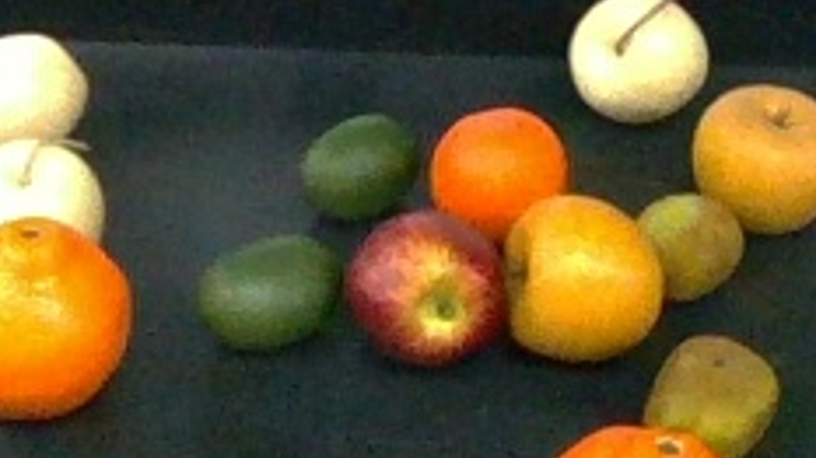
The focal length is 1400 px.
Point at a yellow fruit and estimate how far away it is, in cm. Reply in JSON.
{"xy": [583, 260], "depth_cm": 72.2}
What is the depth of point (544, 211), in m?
0.757
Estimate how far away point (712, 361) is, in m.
0.679
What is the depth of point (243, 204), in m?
0.855
